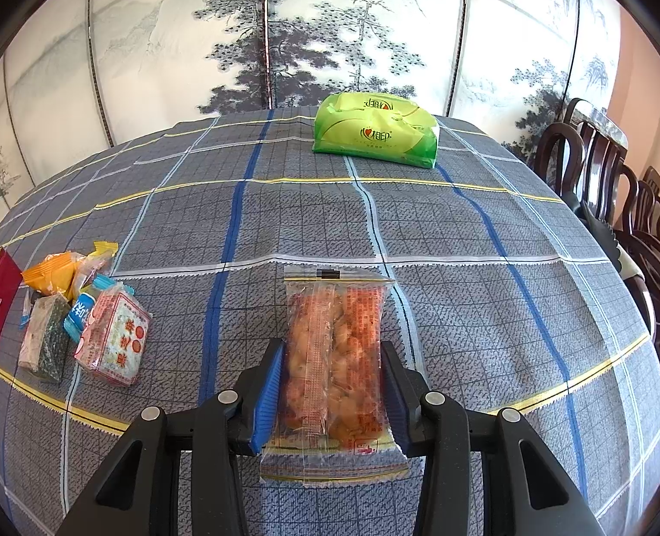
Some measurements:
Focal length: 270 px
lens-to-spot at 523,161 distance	748 millimetres.
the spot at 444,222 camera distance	201 millimetres.
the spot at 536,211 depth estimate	233 millimetres.
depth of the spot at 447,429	58 millimetres.
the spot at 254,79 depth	483 millimetres.
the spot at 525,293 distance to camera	154 millimetres.
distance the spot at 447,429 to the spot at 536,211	292 millimetres.
